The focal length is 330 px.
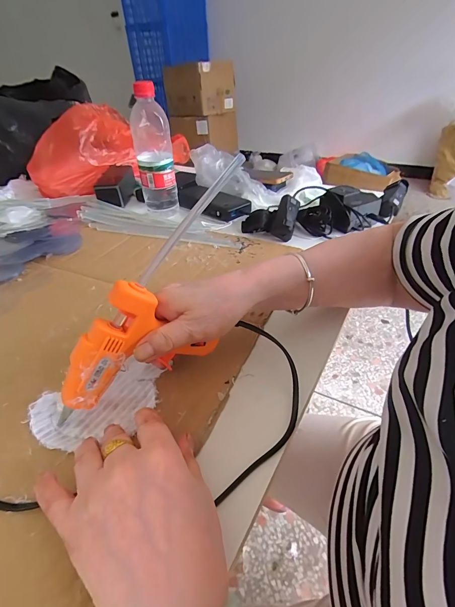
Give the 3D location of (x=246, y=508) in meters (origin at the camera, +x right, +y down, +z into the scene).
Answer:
(0.013, 0.146, 0.232)

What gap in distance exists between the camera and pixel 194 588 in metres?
0.157

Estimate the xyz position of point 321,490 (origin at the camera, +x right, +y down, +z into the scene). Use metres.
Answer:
(0.131, 0.261, 0.454)

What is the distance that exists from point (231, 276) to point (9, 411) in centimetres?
23.5

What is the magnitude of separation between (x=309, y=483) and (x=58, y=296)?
43.1cm

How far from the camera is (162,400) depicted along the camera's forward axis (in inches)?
11.48

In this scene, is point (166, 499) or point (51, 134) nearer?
point (166, 499)

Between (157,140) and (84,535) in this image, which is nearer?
(84,535)

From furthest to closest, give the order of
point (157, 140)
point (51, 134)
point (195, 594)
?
point (51, 134)
point (157, 140)
point (195, 594)

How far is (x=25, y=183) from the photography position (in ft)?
2.616

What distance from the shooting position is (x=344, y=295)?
1.107ft

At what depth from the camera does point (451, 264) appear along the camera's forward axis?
10.61 inches

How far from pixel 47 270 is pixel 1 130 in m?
0.528

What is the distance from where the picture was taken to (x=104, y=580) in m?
0.159

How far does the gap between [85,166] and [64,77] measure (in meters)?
0.416

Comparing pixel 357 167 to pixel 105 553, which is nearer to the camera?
pixel 105 553

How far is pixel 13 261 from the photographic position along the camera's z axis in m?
0.472

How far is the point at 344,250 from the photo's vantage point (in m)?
0.337

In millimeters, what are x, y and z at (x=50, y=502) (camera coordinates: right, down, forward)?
(-106, 118, 194)

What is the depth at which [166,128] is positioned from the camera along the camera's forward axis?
1.843 feet

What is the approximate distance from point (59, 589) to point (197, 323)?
18.8 centimetres

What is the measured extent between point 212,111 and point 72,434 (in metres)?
2.674

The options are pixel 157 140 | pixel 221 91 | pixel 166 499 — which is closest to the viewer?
pixel 166 499
